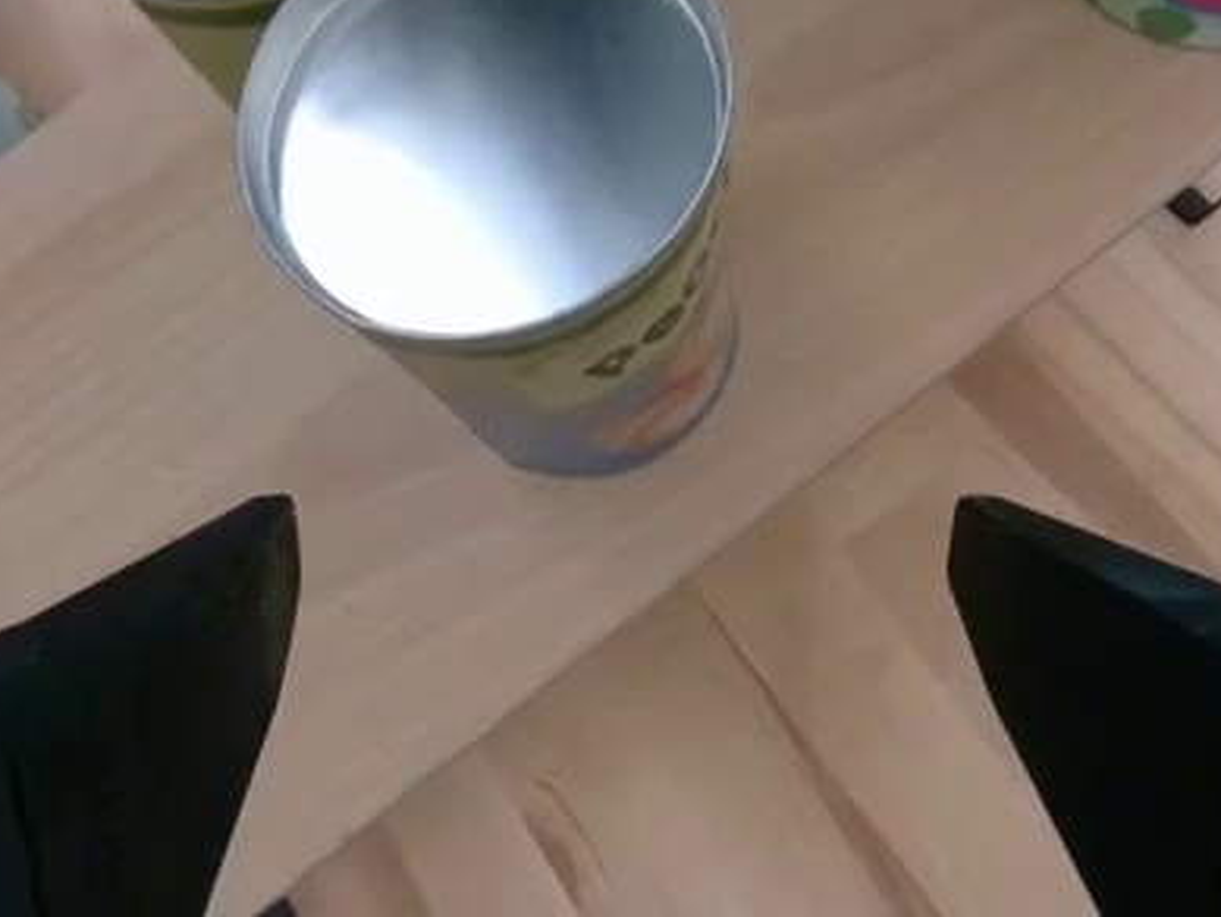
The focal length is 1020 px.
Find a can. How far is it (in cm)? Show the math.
Location: (488, 161)
Opposite edges: (243, 184), (723, 178)
Span in the image = sqrt((723 - 243)^2 + (184 - 178)^2) = 480 px
True span ≈ 6.3 cm
Depth = focal length * true span / span in the image = 1020 * 6.3 / 480 = 13.4 cm
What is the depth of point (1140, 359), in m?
0.345
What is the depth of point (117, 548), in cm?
23.5
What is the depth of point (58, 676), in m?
0.066
